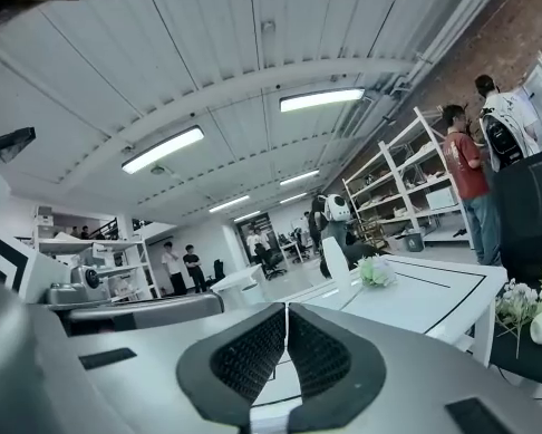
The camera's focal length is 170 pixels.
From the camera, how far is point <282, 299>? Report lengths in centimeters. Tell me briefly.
The distance from the camera to point <282, 299> is 74 cm.
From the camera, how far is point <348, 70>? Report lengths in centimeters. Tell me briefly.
The distance from the camera to point <348, 70> is 160 cm.
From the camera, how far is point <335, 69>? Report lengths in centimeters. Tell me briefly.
The distance from the camera to point <335, 69> is 159 cm.
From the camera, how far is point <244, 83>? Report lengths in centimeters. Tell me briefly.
The distance from the camera to point <244, 83> is 160 cm.
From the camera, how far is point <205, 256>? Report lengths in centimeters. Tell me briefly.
The distance from the camera to point <205, 256> is 465 cm.
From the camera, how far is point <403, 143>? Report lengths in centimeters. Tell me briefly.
The distance from the camera to point <403, 143> is 227 cm.
